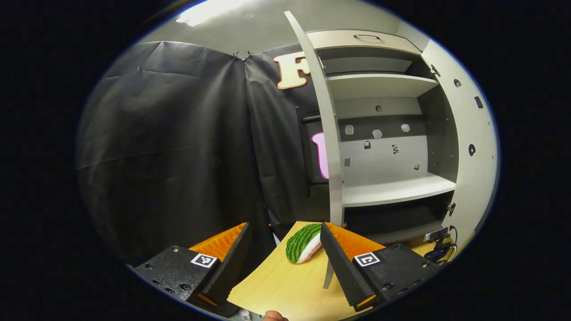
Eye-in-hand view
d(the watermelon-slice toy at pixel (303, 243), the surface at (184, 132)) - 67.3 cm.
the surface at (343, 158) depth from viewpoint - 62.8 cm.
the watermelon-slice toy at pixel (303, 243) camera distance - 49.6 cm.
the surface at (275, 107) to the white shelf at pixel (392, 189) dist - 70.8 cm.
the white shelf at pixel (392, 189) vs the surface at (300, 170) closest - The white shelf at pixel (392, 189).
